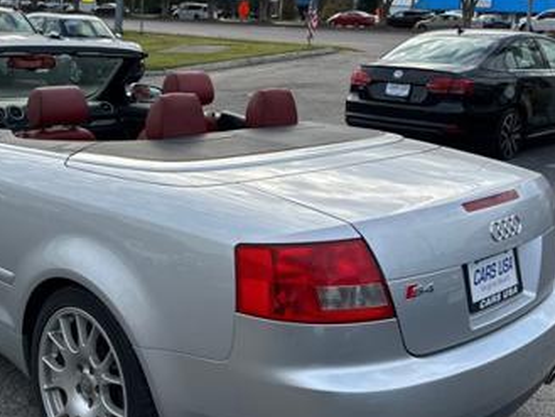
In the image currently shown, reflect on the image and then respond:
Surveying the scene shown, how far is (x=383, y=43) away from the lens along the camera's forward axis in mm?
34671

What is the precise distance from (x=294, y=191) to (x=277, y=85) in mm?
13646

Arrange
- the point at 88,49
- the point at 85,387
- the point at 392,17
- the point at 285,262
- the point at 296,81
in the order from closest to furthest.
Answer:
1. the point at 285,262
2. the point at 85,387
3. the point at 88,49
4. the point at 296,81
5. the point at 392,17

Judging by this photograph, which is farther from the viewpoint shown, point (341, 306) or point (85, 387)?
point (85, 387)

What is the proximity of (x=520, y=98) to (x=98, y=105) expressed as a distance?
19.9ft

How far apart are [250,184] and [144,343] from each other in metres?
0.59

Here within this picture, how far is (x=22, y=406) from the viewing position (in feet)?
10.3

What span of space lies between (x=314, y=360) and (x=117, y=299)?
0.64m

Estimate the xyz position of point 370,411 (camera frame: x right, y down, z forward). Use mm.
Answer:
(247, 544, 2152)

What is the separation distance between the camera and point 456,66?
868 cm

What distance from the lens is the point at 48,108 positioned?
3.30 m

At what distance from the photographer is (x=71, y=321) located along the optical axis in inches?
104

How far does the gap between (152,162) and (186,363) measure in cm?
71

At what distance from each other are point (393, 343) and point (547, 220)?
1.02 m

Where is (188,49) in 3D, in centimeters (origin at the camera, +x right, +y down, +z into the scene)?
(-287, -510, 2427)

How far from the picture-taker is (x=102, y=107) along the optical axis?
14.5ft

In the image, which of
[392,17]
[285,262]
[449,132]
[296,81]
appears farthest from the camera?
[392,17]

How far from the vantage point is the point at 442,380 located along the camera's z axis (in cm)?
229

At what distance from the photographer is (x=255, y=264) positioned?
214 centimetres

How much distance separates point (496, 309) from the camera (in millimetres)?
2589

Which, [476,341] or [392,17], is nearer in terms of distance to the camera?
[476,341]

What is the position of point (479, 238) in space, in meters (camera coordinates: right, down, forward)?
(0.63, 0.09, 2.51)

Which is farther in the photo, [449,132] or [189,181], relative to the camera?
[449,132]
